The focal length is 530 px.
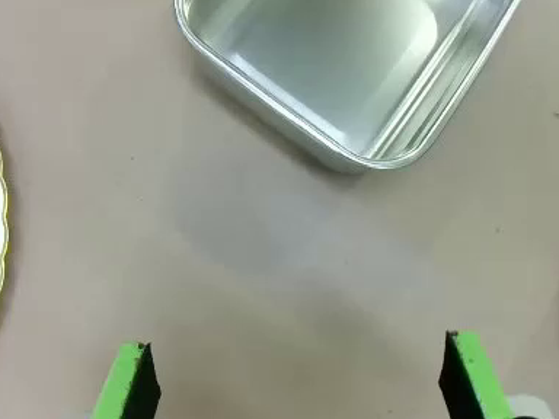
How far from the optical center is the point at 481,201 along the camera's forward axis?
0.893 feet

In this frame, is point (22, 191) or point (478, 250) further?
point (478, 250)

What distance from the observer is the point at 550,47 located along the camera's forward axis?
0.292 m

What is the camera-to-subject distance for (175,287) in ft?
0.803

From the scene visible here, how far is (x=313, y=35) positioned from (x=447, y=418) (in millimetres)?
217

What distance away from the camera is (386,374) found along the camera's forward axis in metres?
0.254

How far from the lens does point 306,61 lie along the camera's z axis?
0.874 feet

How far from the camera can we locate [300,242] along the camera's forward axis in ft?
0.839

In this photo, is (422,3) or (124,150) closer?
(124,150)

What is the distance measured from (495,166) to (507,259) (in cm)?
5.2

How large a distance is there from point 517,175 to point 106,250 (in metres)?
0.225

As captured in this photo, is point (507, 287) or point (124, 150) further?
point (507, 287)

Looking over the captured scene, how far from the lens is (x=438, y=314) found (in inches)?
10.29

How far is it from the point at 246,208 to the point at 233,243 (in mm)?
18

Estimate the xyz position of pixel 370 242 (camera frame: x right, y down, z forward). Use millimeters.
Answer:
(46, 16, 261)

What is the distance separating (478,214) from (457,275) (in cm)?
3.5

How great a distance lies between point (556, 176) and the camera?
0.281 m

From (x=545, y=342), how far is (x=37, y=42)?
32.6 centimetres

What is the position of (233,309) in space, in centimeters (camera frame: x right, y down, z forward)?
(-2.2, 4.8, 24.8)

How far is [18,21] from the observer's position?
24.8cm

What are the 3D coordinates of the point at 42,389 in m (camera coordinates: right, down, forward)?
(-0.116, 0.088, 0.229)
